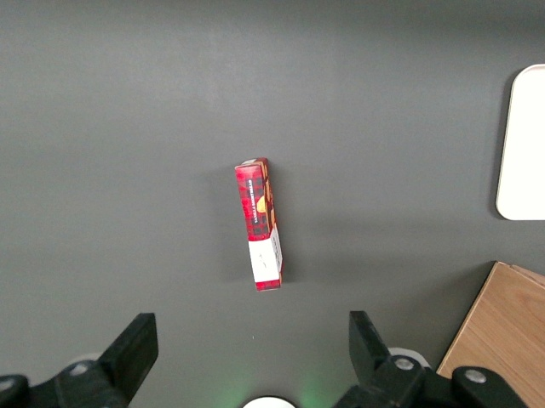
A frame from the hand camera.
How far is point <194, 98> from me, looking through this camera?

23.2 inches from the camera.

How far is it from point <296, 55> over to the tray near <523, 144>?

Roughly 16.8 inches in a straight line.

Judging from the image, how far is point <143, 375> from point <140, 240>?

Around 22.3 inches, point to point.

